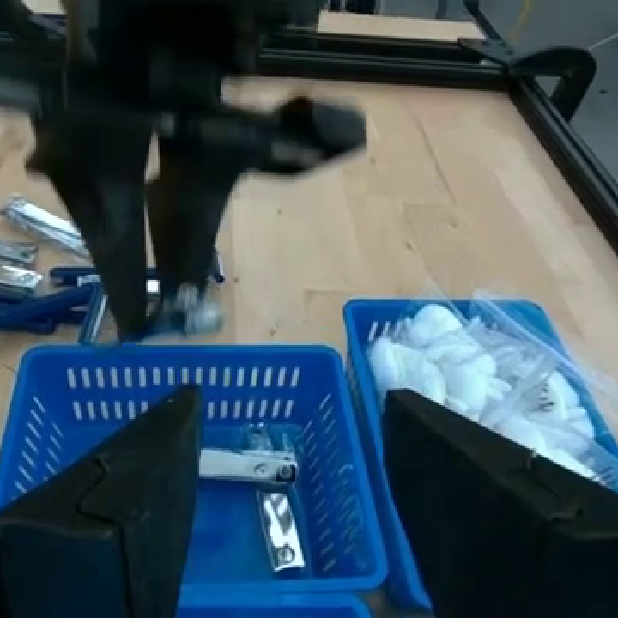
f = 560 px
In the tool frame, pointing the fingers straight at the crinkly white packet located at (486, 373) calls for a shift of 10 cm to the right and 6 cm down.
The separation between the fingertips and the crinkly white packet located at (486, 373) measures 17 cm.
